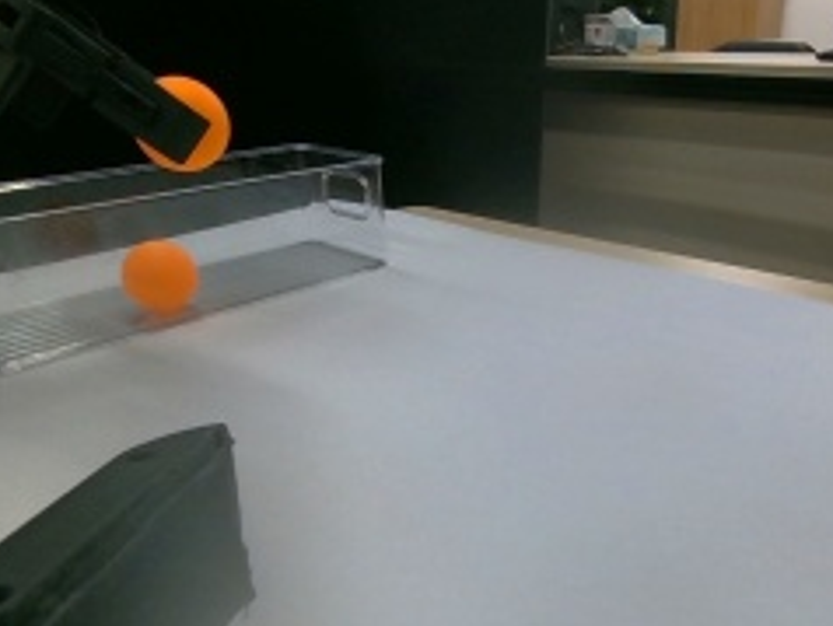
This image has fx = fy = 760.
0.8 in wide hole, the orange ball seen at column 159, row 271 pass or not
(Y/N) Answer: N
